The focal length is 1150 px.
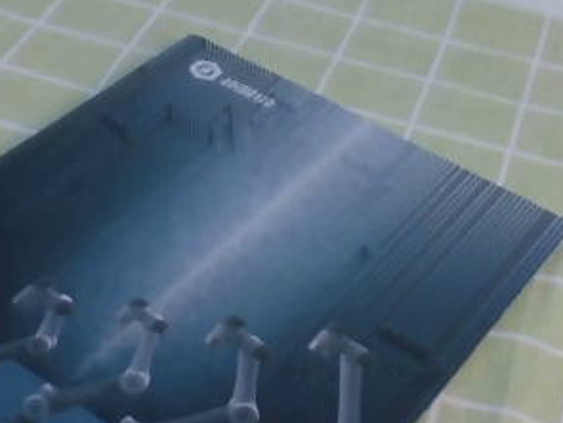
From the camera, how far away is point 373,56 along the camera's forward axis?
1.901 ft

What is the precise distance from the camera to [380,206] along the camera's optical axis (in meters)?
0.495

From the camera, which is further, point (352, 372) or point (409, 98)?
point (409, 98)

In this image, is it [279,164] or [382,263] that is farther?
[279,164]

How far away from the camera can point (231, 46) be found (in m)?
0.571

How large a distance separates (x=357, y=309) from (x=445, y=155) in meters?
0.111

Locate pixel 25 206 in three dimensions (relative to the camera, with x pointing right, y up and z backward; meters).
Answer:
(-0.103, 0.002, -0.470)

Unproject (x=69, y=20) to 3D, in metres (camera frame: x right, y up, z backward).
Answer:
(-0.102, 0.092, -0.569)

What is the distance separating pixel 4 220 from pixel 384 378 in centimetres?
16.4

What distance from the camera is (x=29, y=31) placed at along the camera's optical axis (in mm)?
559

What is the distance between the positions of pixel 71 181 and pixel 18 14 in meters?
0.123

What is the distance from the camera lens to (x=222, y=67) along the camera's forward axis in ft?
1.826

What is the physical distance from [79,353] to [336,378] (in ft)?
0.308

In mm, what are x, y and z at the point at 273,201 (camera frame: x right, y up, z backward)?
(-3, 4, -490)

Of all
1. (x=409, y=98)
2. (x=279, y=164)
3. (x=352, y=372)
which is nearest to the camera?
(x=352, y=372)

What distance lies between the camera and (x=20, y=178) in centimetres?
48.2

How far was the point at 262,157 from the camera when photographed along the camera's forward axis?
1.675 feet

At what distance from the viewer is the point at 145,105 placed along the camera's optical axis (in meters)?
0.528

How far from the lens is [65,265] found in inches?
17.68

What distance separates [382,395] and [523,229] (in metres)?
0.119

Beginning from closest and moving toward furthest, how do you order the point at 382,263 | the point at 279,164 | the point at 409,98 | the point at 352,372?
the point at 352,372
the point at 382,263
the point at 279,164
the point at 409,98

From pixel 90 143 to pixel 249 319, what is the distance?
0.118 meters

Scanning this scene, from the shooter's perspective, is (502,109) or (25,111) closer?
(25,111)
